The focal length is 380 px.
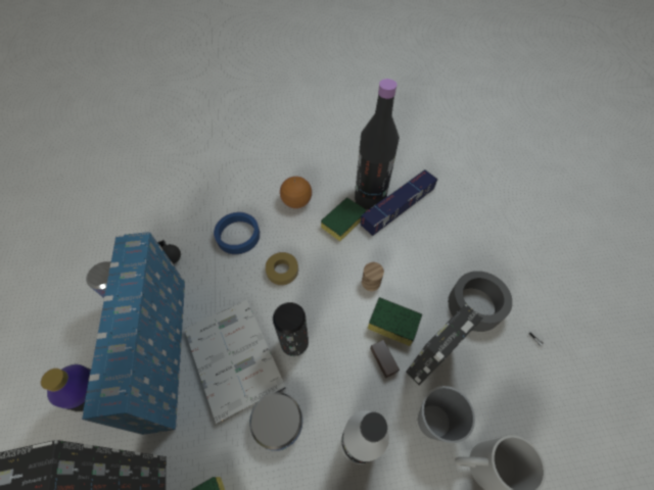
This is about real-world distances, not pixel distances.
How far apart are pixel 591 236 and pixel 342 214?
55.3 centimetres

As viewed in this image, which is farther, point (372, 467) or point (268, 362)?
point (268, 362)

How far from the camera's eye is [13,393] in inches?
26.00

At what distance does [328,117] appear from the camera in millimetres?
1044

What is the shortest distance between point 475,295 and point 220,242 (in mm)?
537

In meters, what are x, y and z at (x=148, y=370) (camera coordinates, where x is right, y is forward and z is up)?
(-0.261, 0.553, -0.183)

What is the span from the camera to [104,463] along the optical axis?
0.433 meters

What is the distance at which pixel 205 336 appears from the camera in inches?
27.59

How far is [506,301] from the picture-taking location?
0.703 metres

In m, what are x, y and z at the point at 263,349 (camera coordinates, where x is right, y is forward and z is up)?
(-0.116, 0.688, -0.191)

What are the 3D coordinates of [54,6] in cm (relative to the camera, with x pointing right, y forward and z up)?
(-97.7, 135.6, 85.6)

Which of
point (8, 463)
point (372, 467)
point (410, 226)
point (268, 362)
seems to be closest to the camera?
point (8, 463)

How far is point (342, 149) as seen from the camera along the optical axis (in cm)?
97.9

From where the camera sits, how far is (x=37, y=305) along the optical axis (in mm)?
747

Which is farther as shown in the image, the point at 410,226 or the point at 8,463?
the point at 410,226

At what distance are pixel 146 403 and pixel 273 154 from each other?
641 mm

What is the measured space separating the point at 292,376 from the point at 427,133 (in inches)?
28.07

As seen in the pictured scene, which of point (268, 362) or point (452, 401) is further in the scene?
point (268, 362)

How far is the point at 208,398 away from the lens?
643 millimetres

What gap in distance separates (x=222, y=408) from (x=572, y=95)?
123.0cm

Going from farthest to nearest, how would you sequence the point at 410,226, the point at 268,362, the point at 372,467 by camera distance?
the point at 410,226
the point at 268,362
the point at 372,467

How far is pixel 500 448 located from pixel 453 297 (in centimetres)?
25.7

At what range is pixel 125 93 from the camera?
1.098 m
